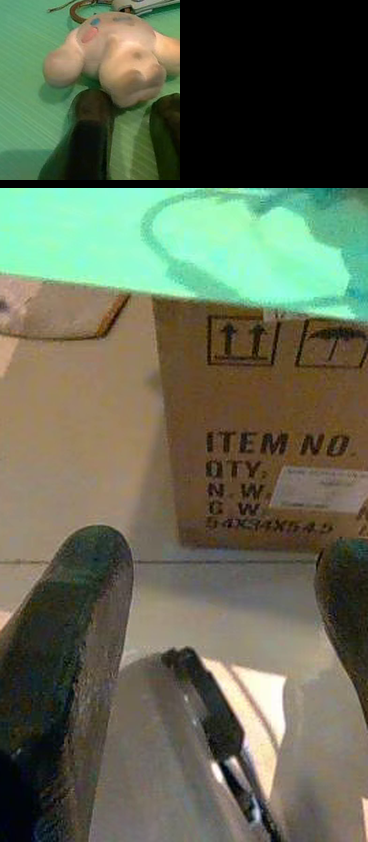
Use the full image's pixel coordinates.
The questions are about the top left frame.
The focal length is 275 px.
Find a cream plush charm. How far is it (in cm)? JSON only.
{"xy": [118, 57], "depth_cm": 9.9}
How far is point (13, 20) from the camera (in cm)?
14.6
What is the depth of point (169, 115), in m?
0.087
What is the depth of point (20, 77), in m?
0.122
